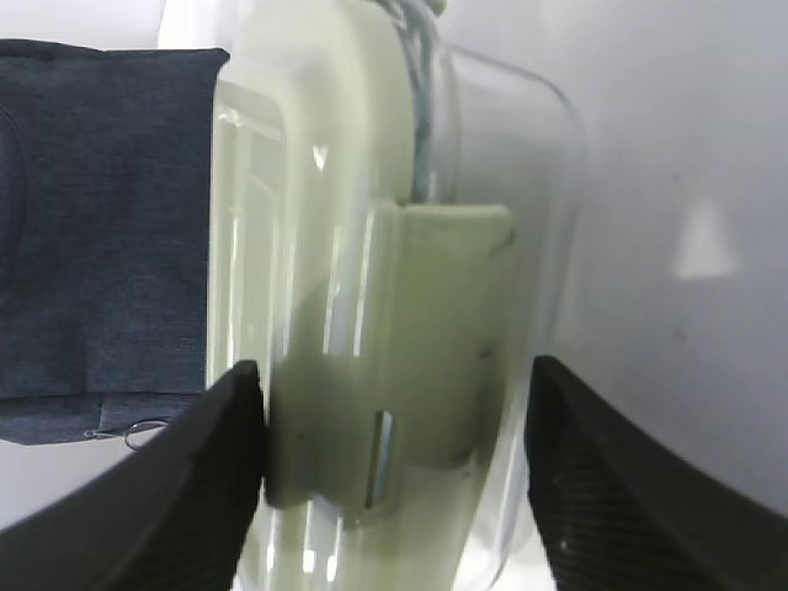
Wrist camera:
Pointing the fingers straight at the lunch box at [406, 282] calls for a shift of 0.00 meters to the right and 0.04 meters up.
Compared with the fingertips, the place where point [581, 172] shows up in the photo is higher.
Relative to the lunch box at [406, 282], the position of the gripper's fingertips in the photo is lower.
